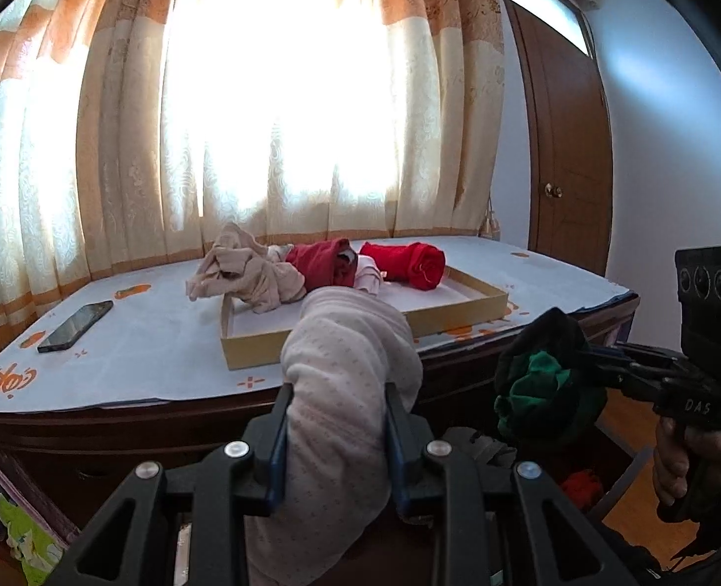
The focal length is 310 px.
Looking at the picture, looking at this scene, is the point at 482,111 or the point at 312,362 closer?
the point at 312,362

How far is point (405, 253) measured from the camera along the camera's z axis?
0.41 m

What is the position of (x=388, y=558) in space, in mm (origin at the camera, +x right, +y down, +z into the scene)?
(32, 237, 195)

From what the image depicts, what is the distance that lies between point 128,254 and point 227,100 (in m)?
0.42

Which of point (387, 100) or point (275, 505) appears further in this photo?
point (387, 100)

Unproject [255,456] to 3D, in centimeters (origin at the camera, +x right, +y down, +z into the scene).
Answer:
(-2.9, 4.6, 7.3)

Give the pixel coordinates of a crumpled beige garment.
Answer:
(238, 274)

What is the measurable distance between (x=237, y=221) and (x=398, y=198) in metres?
0.40

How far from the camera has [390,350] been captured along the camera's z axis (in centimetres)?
12.5

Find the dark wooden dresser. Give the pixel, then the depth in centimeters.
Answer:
(159, 423), 16.9 centimeters

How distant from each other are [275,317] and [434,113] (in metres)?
0.68

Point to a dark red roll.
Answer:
(323, 262)

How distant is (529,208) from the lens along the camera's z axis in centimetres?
98.3

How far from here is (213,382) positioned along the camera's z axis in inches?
7.85

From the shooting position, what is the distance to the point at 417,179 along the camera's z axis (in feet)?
2.44

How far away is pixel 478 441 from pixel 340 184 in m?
0.61

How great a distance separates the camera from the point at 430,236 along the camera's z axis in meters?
0.83

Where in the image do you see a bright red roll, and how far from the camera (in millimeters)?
[412, 264], 392 millimeters

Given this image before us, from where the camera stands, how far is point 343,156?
0.67 metres

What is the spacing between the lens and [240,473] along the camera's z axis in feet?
0.23

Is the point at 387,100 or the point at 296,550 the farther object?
the point at 387,100
